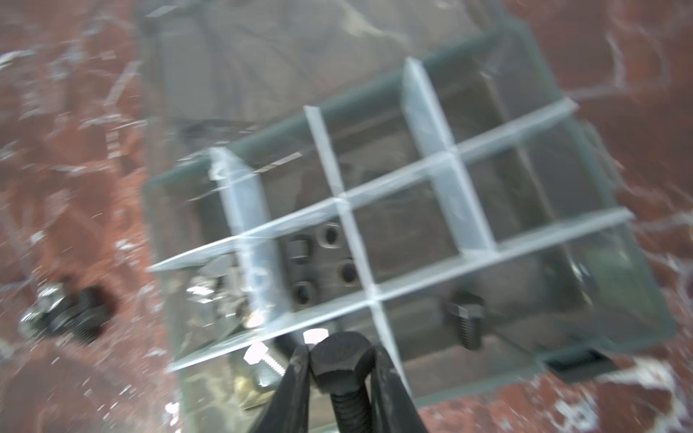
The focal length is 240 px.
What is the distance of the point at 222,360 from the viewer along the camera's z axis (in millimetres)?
216

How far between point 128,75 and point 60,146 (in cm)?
10.8

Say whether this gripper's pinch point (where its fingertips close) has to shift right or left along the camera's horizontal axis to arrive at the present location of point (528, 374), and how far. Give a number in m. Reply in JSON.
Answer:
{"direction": "right", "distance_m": 0.110}

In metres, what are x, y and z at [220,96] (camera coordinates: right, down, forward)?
(-0.116, -0.113, 0.244)

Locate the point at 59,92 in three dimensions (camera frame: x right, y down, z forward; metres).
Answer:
(-0.320, -0.136, 0.280)

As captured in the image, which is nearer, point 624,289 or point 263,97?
point 624,289

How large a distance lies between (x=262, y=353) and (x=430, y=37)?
0.28 m

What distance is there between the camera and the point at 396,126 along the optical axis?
209 millimetres

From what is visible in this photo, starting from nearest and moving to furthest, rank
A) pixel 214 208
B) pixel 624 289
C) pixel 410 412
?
pixel 410 412 → pixel 624 289 → pixel 214 208

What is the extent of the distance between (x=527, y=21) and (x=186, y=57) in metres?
0.32

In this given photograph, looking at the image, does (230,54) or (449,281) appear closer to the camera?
(449,281)

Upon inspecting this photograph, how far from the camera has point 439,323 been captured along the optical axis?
0.621 ft

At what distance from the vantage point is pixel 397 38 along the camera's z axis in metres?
0.22

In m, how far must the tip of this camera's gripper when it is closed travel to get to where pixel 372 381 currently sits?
0.02

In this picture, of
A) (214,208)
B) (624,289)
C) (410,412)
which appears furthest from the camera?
(214,208)

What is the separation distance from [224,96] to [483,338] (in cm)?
30.4

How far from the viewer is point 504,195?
7.54 inches

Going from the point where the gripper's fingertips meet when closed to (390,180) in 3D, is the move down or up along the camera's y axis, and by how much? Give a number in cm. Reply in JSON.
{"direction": "up", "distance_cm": 7.2}

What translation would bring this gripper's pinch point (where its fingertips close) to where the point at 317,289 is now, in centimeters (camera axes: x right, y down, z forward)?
(-1.6, 0.6, 11.2)

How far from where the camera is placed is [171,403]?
0.22 m

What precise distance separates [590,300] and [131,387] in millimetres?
389

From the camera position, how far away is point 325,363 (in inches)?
3.23

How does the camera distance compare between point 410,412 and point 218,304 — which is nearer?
point 410,412

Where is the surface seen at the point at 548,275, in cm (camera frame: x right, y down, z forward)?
(15.7, 4.0, 18.1)

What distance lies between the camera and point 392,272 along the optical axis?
7.81 inches

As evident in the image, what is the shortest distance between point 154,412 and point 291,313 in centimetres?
16.4

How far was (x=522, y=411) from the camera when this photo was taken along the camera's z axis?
177mm
